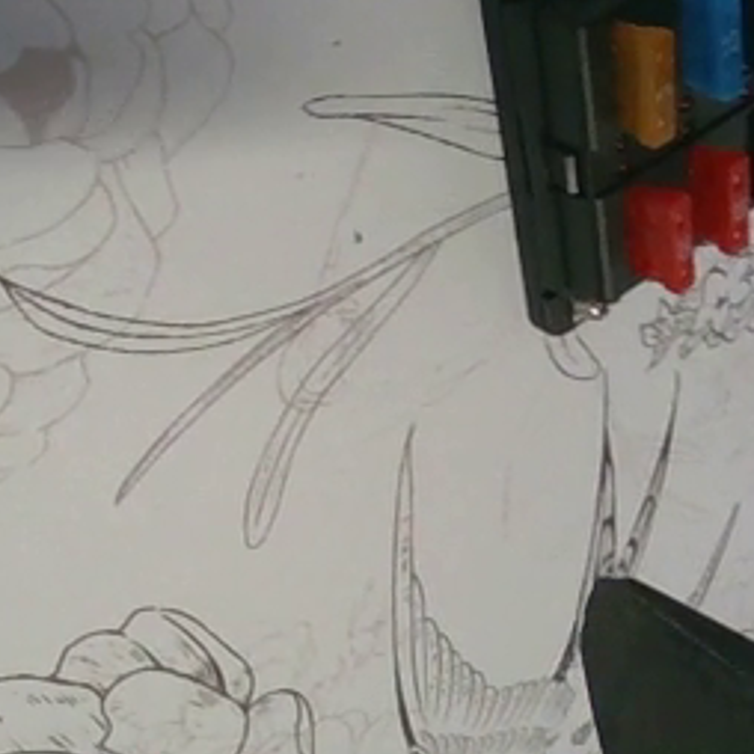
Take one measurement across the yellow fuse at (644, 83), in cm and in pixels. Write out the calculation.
Physical size ≈ 1.8 cm
Edges: (644, 28), (644, 143)
Apparent size = 143 - 28 = 115 px
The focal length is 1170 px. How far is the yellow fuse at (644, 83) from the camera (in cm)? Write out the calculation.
Distance from the camera = focal length × physical size / apparent size = 1170 × 1.8 / 115 = 18.3 cm
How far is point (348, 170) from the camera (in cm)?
19.5
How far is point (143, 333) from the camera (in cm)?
18.9
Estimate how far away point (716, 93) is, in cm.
18.9
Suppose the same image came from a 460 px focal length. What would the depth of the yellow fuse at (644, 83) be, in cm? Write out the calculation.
Distance from the camera = focal length × physical size / apparent size = 460 × 1.8 / 115 = 7.2 cm
